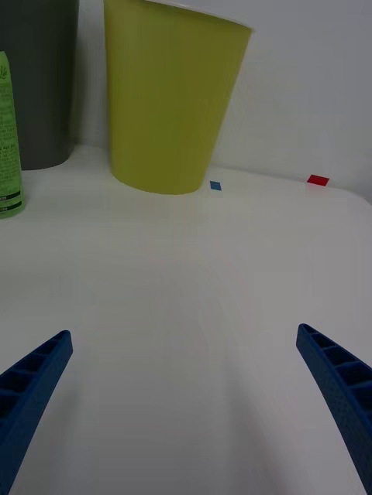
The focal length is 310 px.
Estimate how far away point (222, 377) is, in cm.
22.3
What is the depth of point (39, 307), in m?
0.244
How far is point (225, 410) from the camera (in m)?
0.202
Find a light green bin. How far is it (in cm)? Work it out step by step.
Position in the image: (171, 101)
Endpoints: (134, 187), (179, 8)
Size in pixels = √((179 − 134)² + (187 − 8)²) = 185 px
Actual size ≈ 22.9 cm
Depth = focal length × actual size ÷ size in pixels = 310 × 22.9 ÷ 185 = 38.4 cm
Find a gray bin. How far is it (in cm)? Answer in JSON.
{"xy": [39, 85], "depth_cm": 39.2}
